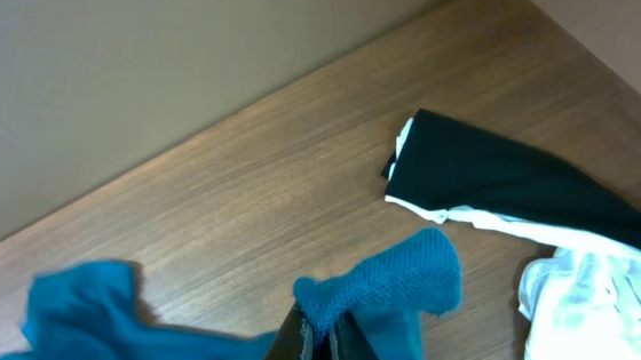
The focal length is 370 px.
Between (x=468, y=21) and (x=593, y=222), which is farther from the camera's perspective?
(x=468, y=21)

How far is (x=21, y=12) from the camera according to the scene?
34.6 centimetres

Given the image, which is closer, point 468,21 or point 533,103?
point 533,103

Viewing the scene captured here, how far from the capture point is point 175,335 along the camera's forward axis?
0.477 m

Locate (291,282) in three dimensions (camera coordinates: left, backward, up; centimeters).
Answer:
(3.8, -48.4, -13.4)

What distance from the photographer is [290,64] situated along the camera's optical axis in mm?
575

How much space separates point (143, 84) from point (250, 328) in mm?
342

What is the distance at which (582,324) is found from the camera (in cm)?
37.7

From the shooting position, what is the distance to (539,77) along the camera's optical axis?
20.87 inches

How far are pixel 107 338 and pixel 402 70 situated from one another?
0.563 m

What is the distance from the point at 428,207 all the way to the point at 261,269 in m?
0.235

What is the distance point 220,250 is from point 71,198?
275 millimetres

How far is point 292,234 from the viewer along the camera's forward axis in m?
0.510

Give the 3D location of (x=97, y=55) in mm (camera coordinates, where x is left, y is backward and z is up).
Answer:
(249, -416, 140)

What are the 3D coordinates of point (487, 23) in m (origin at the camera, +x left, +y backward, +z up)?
(-0.266, -0.584, 0.250)

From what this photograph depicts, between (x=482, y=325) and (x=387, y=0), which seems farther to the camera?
(x=387, y=0)

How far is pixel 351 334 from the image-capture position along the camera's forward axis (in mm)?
71

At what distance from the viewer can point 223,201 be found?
0.550 metres

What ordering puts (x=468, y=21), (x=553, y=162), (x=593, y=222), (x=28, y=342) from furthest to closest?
(x=468, y=21) > (x=28, y=342) > (x=553, y=162) > (x=593, y=222)

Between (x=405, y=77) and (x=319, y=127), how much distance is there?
15.5cm

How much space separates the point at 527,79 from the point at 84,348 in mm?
705

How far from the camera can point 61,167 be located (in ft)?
1.732

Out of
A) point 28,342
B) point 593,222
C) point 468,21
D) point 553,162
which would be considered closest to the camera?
point 593,222
